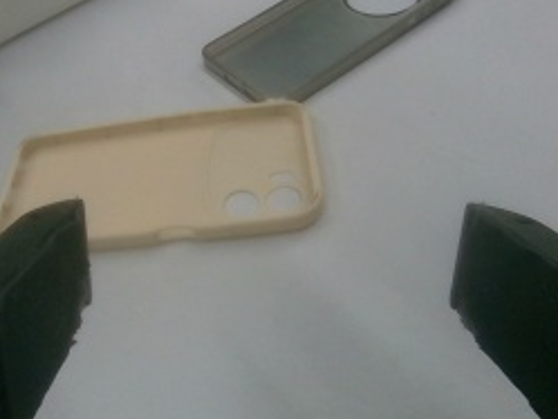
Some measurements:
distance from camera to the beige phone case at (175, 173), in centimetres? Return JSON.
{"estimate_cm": 25.5}
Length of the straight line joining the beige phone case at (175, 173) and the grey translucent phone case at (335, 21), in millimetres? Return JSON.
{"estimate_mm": 156}
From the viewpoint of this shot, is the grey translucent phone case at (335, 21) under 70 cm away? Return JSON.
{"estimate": true}
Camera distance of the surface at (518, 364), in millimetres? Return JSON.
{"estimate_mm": 86}
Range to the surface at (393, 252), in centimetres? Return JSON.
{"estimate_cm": 21.7}
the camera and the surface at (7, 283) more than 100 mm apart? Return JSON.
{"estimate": false}
